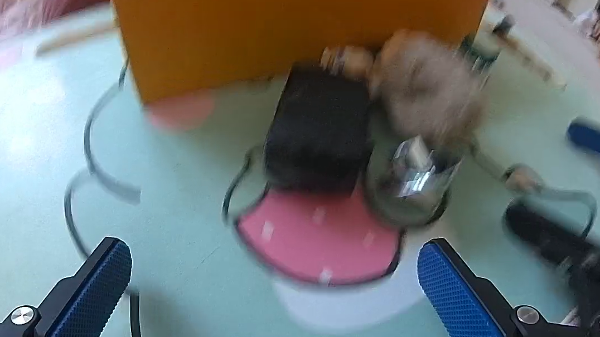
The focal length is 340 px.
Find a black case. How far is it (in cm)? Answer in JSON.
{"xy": [319, 133], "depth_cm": 14.5}
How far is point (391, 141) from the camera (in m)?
0.182
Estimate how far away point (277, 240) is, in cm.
14.5
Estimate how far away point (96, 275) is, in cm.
8.6
